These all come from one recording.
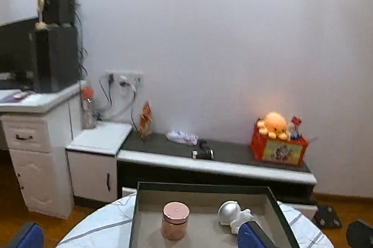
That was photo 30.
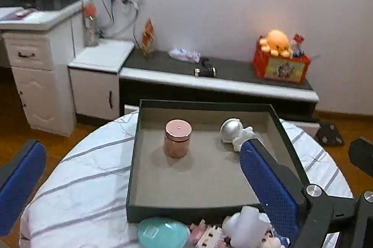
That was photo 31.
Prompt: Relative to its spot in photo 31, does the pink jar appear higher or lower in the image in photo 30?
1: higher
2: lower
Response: 2: lower

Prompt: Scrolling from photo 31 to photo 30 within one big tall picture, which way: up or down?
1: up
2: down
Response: 1: up

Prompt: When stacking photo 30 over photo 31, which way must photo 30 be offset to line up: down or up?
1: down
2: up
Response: 2: up

